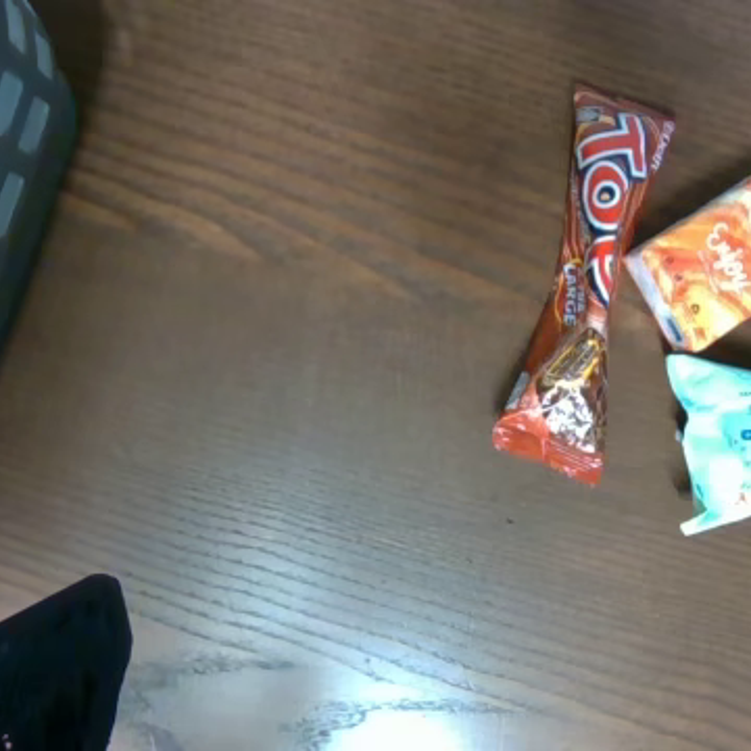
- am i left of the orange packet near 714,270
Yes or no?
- Yes.
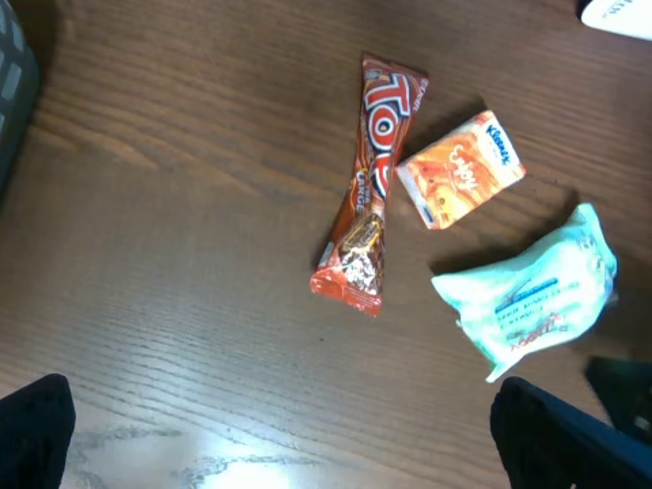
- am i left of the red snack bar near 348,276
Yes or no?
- Yes.
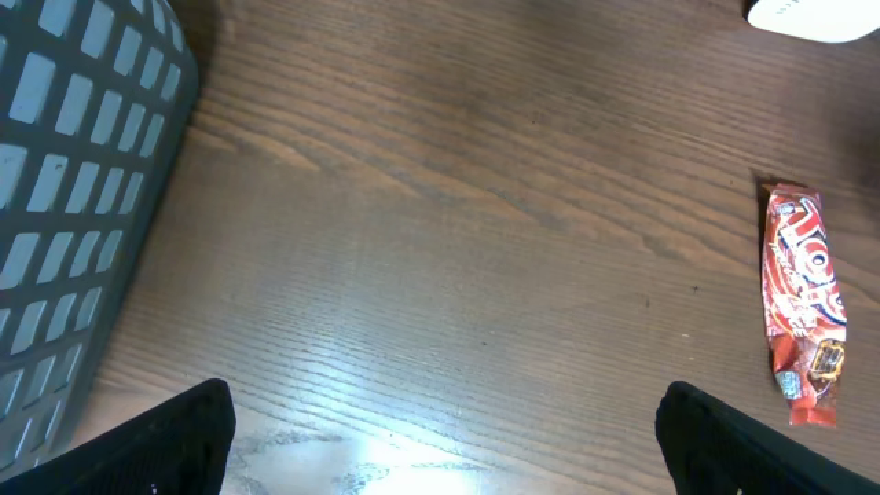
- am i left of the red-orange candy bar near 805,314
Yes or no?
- Yes.
